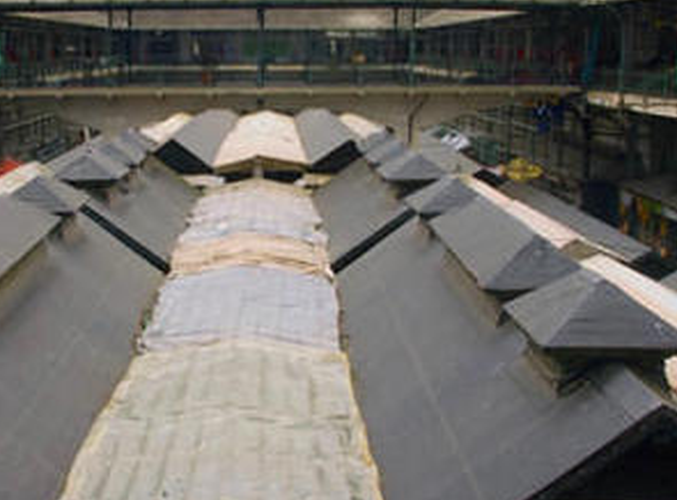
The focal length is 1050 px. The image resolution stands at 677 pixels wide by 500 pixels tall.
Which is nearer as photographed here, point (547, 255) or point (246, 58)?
point (547, 255)

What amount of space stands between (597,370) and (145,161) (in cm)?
1759

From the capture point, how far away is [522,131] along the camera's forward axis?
4846cm

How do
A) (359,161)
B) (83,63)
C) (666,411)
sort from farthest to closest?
(83,63), (359,161), (666,411)

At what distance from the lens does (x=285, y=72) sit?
39.6m

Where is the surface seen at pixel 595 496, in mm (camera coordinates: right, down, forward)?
(1971, 1899, 8345)

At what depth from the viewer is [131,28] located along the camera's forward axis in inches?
1582

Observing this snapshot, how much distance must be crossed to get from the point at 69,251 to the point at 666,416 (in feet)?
32.5

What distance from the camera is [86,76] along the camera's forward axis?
38906mm

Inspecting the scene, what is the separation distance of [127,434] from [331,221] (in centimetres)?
1180

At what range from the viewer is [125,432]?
10.2m

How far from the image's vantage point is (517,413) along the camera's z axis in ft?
30.4

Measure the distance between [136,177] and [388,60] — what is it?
23.1 metres

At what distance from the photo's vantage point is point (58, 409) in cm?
1064

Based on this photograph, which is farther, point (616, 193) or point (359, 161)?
point (616, 193)

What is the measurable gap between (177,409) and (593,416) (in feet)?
13.9

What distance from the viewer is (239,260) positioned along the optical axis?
648 inches

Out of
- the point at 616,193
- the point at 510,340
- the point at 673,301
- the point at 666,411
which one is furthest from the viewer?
the point at 616,193

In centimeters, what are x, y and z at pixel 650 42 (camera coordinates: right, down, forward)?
(1121, -752, 3844)

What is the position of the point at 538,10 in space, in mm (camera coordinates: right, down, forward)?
(7286, -8817, 38699)

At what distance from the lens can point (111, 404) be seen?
1102cm

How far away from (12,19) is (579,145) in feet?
74.5

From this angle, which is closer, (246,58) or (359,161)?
(359,161)
